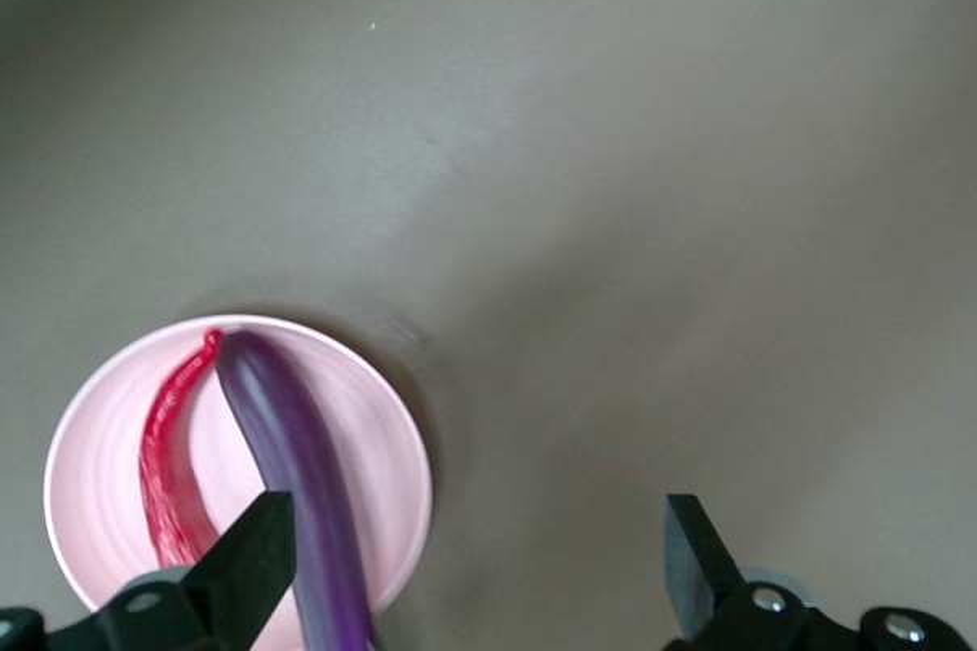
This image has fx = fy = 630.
How far is the purple eggplant seen at [270, 401] from my fingertips (metres)? No need to be exact. Number only. 0.19
How should I move, left or right, to get my gripper in line with the pink plate seen at [91, 488]? left
Is the red chili pepper seen at [181, 530] still farther away than 0.41 m along the line the tool tip is pointing? Return a boolean. false
how far left-right is the red chili pepper seen at [181, 530] relative to the hand
Measure in metres. No need to be exact. Number only. Use signs: + is right. -0.17
Along the line the hand is pointing, how far ahead of the fingertips does the pink plate seen at [91, 488] lie (metres)? No need to be exact. Number only. 0.17
